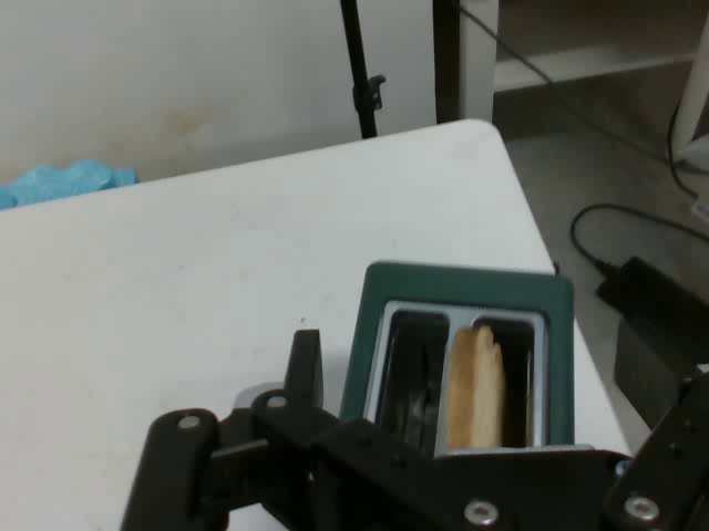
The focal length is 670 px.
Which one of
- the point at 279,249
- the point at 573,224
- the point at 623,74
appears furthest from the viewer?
the point at 623,74

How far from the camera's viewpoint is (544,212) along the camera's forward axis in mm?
1293

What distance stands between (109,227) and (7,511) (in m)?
0.280

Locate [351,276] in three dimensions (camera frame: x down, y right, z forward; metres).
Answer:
(0.010, -0.003, 0.604)

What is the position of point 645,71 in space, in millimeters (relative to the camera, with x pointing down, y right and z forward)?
(-424, 634, 1480)

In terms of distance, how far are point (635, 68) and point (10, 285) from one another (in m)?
1.293

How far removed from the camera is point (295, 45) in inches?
36.26

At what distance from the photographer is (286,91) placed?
0.974 meters

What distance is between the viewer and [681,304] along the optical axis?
1100mm

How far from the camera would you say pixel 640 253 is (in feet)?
3.945

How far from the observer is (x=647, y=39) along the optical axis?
1.449m

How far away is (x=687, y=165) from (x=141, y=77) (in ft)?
3.334

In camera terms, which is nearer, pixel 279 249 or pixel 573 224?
pixel 279 249

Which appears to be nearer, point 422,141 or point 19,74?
point 422,141

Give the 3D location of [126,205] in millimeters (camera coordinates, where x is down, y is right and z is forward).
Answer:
(-62, -236, 698)

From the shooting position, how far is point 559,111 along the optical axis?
4.731ft

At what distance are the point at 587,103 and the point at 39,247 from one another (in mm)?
1172

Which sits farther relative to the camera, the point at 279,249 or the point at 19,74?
the point at 19,74

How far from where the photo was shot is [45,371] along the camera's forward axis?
59.5 cm

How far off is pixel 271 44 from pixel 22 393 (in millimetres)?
552

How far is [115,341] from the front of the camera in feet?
1.978

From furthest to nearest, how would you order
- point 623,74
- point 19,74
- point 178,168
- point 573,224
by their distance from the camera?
1. point 623,74
2. point 573,224
3. point 178,168
4. point 19,74

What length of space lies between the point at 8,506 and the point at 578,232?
1029mm
